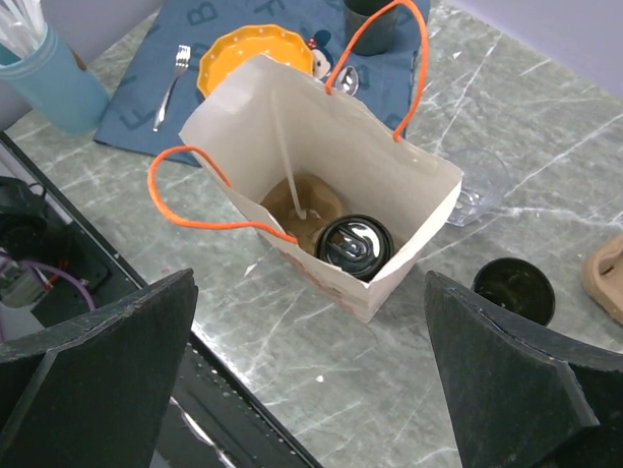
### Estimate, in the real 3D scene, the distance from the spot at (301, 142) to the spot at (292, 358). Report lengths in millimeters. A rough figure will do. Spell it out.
Two hundred seventy-eight millimetres.

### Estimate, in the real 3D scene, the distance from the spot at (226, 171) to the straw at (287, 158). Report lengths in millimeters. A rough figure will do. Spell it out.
One hundred seven millimetres.

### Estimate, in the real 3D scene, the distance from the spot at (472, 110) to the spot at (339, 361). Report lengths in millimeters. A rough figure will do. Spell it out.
Four hundred forty-one millimetres.

